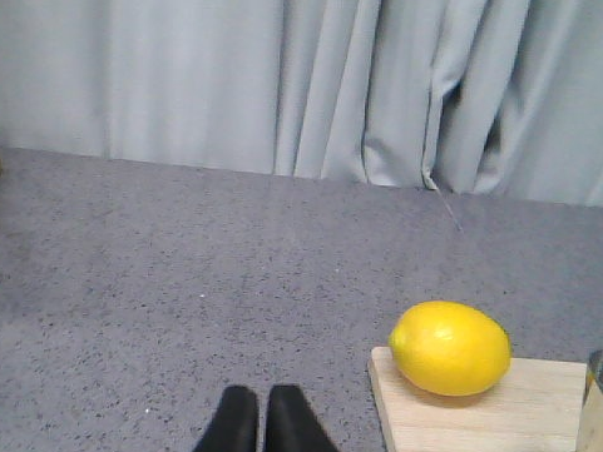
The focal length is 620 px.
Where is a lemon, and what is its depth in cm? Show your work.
Position in the image: (451, 348)
Edges: (391, 348), (509, 348)
Size in the image = 509 - 391 = 118 px
True size: about 8.0 cm
Distance = focal length * true size / size in the image = 620 * 8.0 / 118 = 42.0 cm
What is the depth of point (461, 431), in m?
0.419
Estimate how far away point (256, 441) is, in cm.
9.9
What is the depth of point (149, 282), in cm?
54.2
